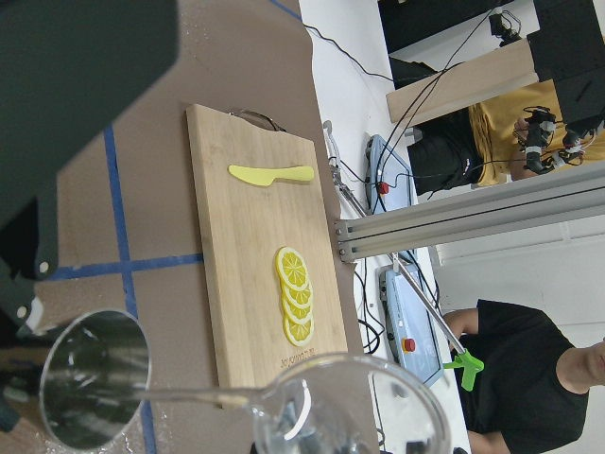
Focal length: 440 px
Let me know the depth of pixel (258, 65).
63.1 cm
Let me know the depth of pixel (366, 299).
95.3 cm
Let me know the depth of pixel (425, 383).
104.3 cm
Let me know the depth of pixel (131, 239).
40.6 cm
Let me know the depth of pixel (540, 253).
226.0 cm
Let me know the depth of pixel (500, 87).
116.8 cm
